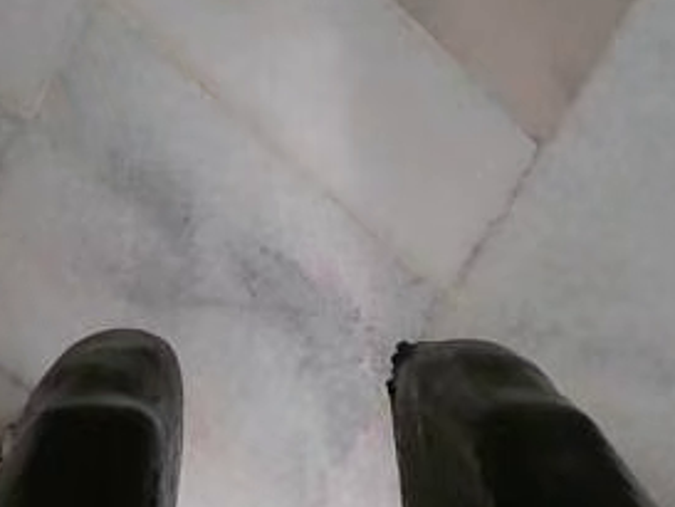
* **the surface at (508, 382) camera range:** 8.4 centimetres
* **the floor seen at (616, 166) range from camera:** 68.5 centimetres
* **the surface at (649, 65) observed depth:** 68.6 centimetres
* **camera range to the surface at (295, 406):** 65.1 centimetres
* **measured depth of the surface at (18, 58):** 61.4 centimetres
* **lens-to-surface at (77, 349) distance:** 8.9 centimetres
